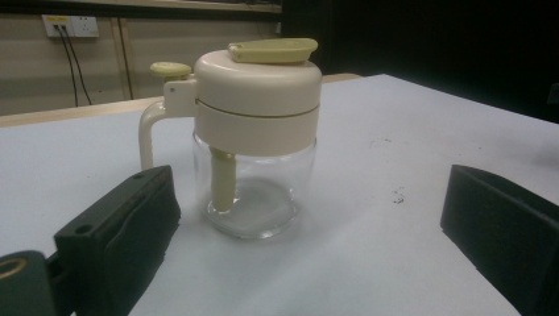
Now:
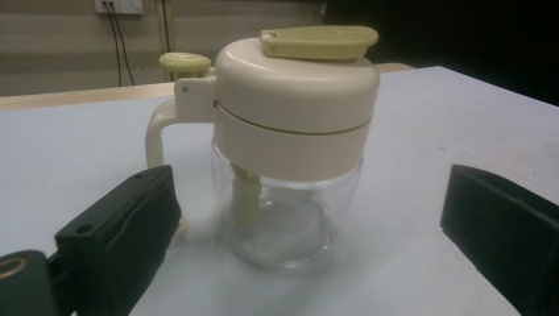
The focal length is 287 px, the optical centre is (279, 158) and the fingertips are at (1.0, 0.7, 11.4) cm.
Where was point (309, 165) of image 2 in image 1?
[274, 142]
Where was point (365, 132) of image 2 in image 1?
[316, 116]
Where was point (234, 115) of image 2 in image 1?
[212, 107]
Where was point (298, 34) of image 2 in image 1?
[258, 45]
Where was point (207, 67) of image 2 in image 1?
[188, 73]
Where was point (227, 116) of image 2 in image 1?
[207, 109]
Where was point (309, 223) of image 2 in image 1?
[277, 196]
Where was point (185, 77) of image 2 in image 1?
[171, 80]
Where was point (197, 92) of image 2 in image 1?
[181, 92]
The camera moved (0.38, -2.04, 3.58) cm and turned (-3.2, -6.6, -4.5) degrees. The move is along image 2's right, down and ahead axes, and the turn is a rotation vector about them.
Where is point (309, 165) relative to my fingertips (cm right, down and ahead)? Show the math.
Same point in image 1: (274, 142)
Lens distortion: small
With the camera's turn undone = (274, 142) rotated by (3.2, 6.6, 4.5) degrees = (309, 127)
Parallax in y = 127 - 165 = -38 px
Pixels from centre = 127 - 158 = -31 px
Depth = (focal length * move down - pixels from centre * move ahead) / parallax = (287 * (-2.04) - (-31) * 3.58) / (-38) = (-585.48 - (-110.98)) / (-38) = -474.5 / (-38) = 12.5 cm
Right of the camera = (x - centre x) * depth / focal length = (309 - 279) * 12.5 / 287 = 1.3 cm
Down from the camera = (y - centre y) * depth / focal length = (165 - 158) * 12.5 / 287 = 0.3 cm
From the fingertips = (right, down, depth) - fingertips = (1.3, 0.3, 12.5) - (1.0, 0.7, 11.4) = (0.3, -0.4, 1.1) cm
Would closing now pinch that exact spot? maybe
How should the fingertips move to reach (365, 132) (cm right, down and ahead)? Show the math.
Same point in image 1: (316, 116)
Lens distortion: small
With the camera's turn undone = (316, 116) rotated by (3.2, 6.6, 4.5) degrees = (355, 103)
Parallax in y = 103 - 132 = -29 px
Pixels from centre = 103 - 158 = -55 px
Depth = (focal length * move down - pixels from centre * move ahead) / parallax = (287 * (-2.04) - (-55) * 3.58) / (-29) = (-585.48 - (-196.9)) / (-29) = -388.58 / (-29) = 13.4 cm
Right of the camera = (x - centre x) * depth / focal length = (365 - 279) * 13.4 / 287 = 4.0 cm
Down from the camera = (y - centre y) * depth / focal length = (132 - 158) * 13.4 / 287 = -1.2 cm
From the fingertips = (right, down, depth) - fingertips = (4.0, -1.2, 13.4) - (1.0, 0.7, 11.4) = (3.0, -1.9, 2.0) cm
Would closing now pinch that exact spot? no
